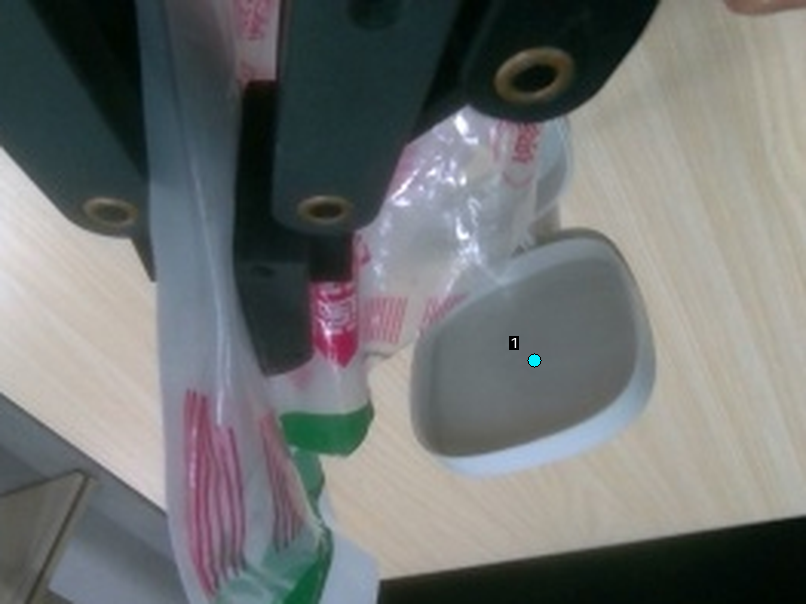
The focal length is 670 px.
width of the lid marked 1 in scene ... 75mm
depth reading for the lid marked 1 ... 197mm
